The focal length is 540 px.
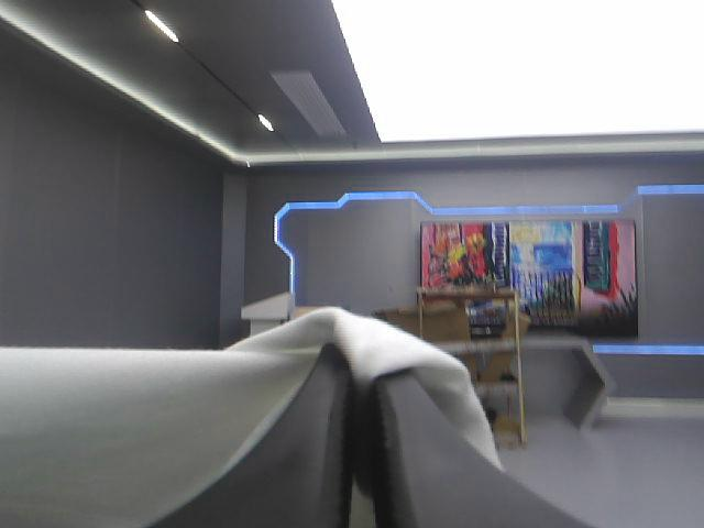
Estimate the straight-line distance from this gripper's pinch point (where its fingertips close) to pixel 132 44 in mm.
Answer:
3639

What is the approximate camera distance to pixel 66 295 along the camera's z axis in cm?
333.2

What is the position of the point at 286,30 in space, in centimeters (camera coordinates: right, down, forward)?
(-36.1, -116.8, 306.2)

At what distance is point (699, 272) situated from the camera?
5.082 metres

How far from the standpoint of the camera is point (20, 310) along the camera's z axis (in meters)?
2.961

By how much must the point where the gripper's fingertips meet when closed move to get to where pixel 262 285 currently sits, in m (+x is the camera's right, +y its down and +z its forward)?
(-0.948, 0.473, 5.683)

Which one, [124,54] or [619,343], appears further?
[619,343]

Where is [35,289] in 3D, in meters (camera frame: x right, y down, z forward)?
(-1.769, 0.290, 3.080)

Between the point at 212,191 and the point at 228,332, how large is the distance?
1.499 meters

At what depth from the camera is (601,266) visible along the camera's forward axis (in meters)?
5.308

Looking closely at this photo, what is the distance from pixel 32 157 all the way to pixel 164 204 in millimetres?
1556

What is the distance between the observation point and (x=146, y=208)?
14.277 feet

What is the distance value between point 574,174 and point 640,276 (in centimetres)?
117.8

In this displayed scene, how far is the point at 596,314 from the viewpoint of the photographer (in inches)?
205.31

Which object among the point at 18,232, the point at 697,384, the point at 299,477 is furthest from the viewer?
the point at 697,384

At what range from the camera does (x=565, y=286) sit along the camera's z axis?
5.306 metres

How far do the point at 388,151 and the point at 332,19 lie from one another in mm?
2820

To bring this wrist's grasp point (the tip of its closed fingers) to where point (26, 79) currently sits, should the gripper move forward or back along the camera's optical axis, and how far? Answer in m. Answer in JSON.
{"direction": "forward", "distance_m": 2.981}

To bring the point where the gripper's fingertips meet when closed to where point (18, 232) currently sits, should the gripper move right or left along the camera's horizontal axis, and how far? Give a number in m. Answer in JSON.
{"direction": "left", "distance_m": 1.801}

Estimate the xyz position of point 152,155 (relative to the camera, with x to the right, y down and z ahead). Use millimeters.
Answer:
(-1637, -682, 4503)

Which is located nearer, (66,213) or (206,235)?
(66,213)

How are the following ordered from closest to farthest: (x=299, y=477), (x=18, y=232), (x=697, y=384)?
(x=299, y=477)
(x=18, y=232)
(x=697, y=384)

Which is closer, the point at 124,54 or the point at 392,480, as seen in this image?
the point at 392,480

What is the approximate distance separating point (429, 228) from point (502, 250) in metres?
0.752

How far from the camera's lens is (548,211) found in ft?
18.102

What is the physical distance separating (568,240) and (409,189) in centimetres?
166.0

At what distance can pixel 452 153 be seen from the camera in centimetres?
558.5
